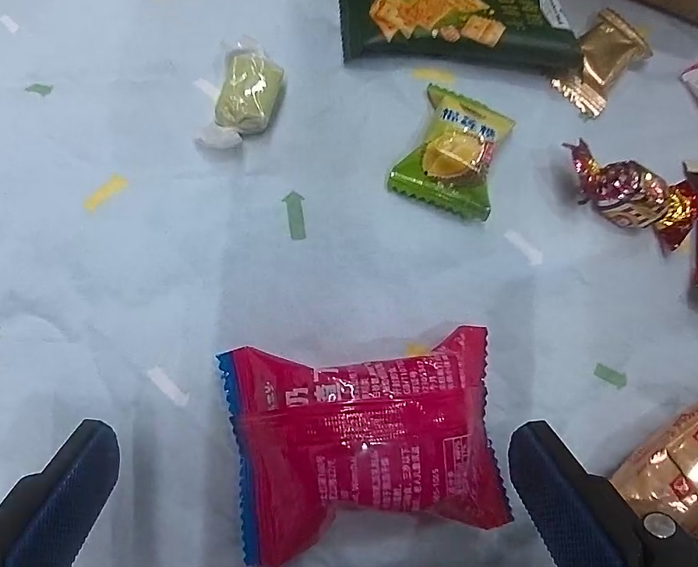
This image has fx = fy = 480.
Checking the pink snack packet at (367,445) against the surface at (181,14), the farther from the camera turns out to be the surface at (181,14).
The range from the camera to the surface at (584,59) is 15.2 centimetres.
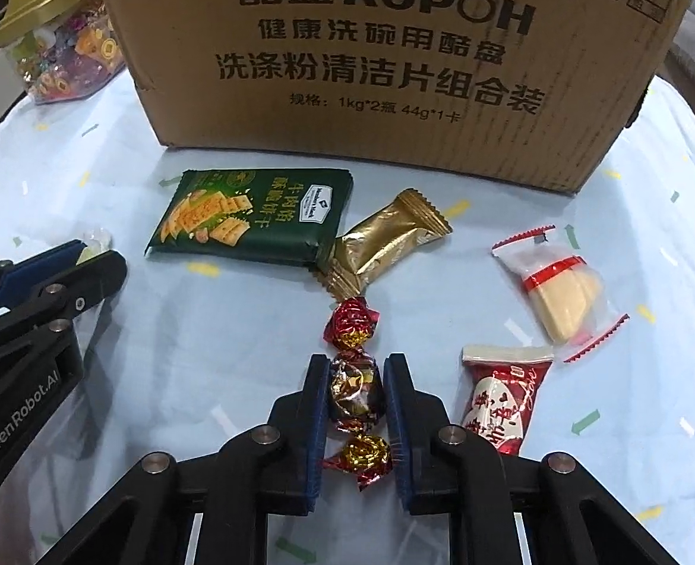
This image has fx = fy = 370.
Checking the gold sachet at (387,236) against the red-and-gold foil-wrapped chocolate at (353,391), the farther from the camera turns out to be the gold sachet.
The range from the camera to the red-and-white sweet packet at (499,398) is 10.7 centimetres.
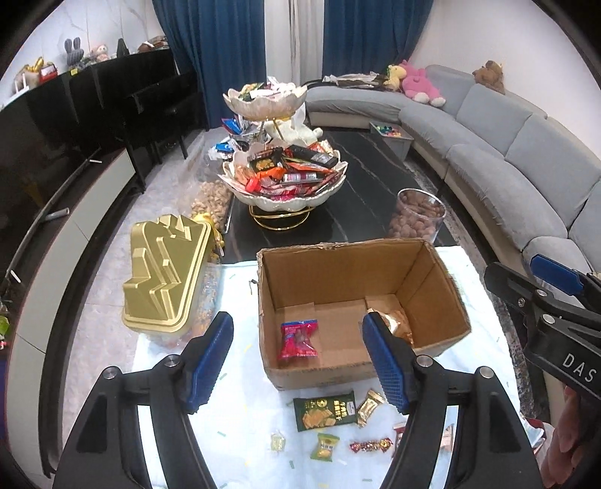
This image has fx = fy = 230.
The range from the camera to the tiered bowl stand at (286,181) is 44.4 centimetres.
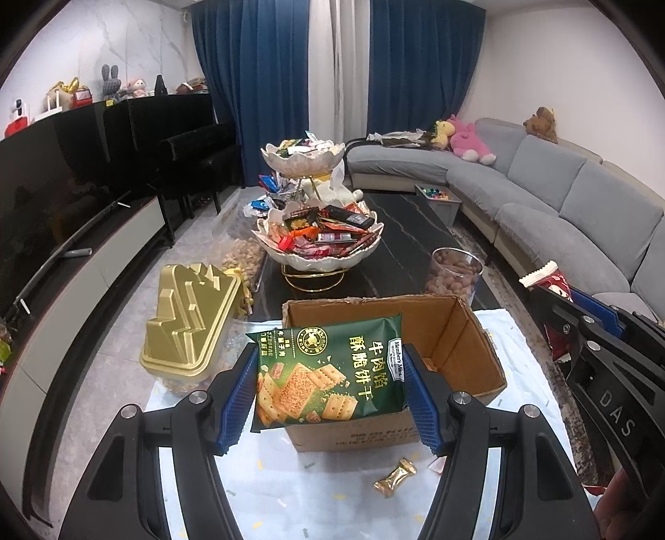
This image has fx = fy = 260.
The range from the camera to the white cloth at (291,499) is 23.5 centimetres.
